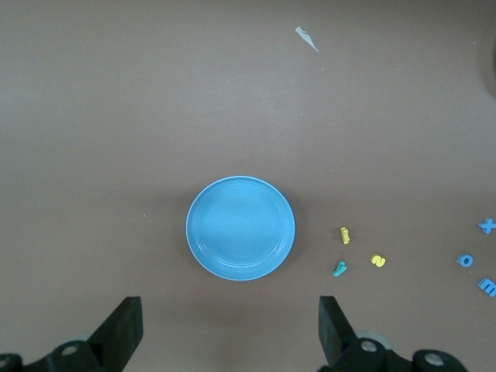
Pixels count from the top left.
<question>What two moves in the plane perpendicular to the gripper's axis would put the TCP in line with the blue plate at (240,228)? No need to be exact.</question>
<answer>0.01 m to the left, 0.05 m down</answer>
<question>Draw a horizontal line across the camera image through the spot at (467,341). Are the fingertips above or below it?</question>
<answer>above</answer>
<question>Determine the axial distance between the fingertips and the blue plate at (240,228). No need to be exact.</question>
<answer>0.40 m</answer>
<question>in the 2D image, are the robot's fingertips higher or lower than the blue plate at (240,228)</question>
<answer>lower</answer>
